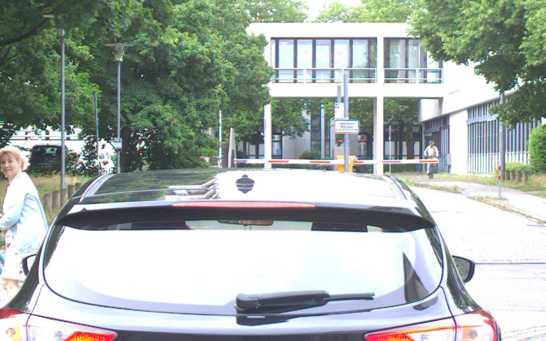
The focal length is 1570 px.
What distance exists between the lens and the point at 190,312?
4.99 m

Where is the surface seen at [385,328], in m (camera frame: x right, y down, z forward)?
(0.33, 0.46, 4.56)

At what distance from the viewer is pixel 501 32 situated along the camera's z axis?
4725cm

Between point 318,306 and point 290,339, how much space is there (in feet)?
1.90

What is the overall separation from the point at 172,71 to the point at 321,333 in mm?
53273

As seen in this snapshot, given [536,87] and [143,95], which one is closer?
[536,87]

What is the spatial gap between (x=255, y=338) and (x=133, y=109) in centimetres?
5256

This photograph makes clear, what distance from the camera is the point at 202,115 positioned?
57255mm

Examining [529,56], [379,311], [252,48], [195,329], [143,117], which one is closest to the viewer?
[195,329]

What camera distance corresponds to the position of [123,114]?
186 ft

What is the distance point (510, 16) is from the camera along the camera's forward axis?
4750 centimetres

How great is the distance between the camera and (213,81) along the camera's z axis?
192 ft

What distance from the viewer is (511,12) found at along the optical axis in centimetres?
4752

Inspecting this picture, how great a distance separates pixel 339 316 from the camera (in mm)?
4600

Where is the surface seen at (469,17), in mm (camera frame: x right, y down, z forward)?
(6371, -4925, 50775)

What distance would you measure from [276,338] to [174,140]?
55484mm

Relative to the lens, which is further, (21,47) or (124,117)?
(124,117)

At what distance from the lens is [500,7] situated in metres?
47.4

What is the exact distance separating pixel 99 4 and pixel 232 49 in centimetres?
2791

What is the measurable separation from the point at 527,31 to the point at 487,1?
3839 mm

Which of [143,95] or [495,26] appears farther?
[143,95]

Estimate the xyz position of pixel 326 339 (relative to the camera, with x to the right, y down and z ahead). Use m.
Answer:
(0.15, 0.47, 4.43)

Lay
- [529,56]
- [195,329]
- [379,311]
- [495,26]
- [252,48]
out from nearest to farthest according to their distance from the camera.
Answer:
[195,329]
[379,311]
[495,26]
[529,56]
[252,48]
